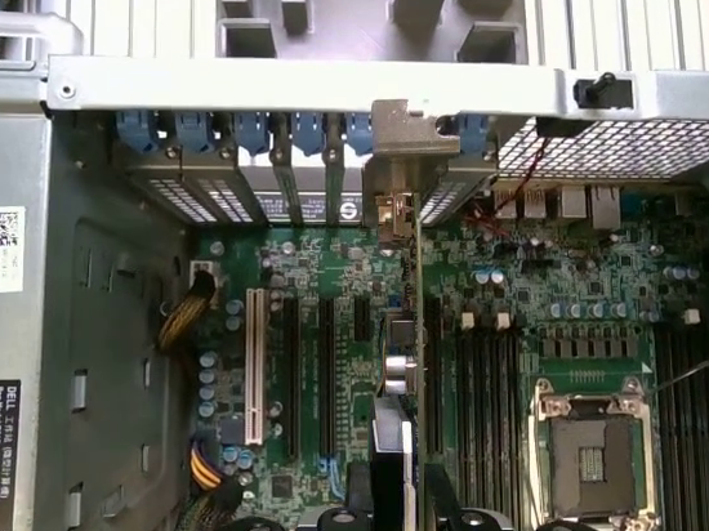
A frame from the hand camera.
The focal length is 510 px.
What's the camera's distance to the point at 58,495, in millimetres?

155 mm

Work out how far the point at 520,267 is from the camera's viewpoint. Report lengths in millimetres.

310 mm

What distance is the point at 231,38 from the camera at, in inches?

11.9 in

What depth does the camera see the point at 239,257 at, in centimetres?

30.3 cm

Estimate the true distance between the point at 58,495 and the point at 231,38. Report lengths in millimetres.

254 mm

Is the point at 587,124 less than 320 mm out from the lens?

yes

